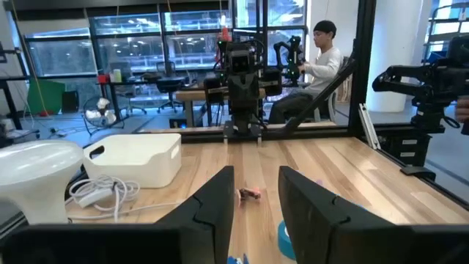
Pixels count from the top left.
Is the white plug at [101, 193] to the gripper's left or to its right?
left

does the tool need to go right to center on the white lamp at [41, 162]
no

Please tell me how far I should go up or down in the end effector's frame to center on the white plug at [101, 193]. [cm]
down 20.0 cm

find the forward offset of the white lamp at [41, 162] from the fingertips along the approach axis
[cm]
about 10.6 cm

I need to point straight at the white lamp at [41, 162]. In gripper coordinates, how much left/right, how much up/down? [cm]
left 19.8 cm and down 4.7 cm

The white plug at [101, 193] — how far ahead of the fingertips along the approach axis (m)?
about 0.279 m

